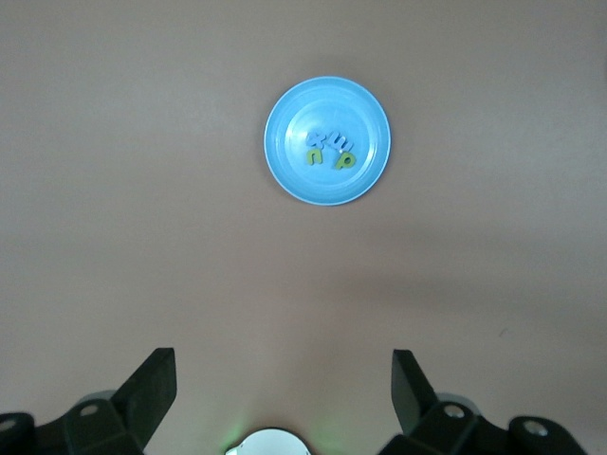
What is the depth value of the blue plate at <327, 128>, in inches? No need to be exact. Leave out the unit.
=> 23
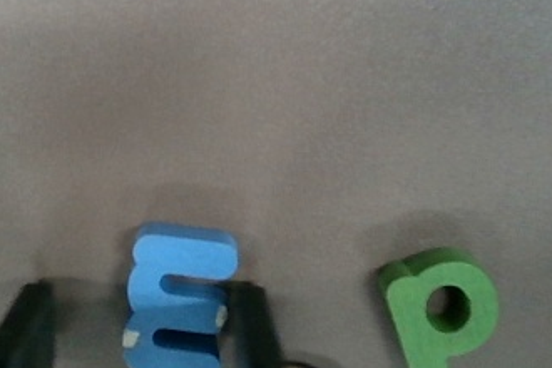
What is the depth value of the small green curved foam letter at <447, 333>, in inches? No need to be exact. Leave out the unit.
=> 6
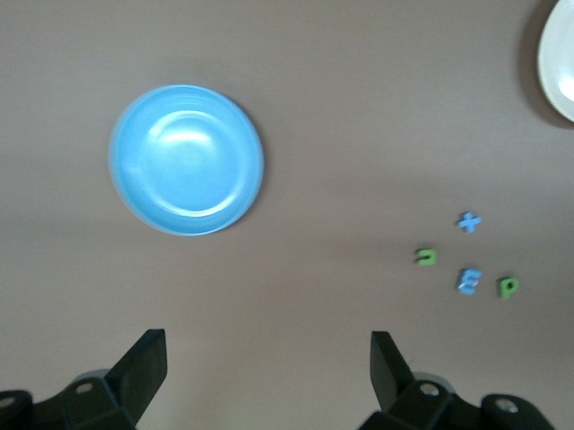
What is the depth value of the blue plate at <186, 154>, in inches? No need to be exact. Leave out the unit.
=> 19
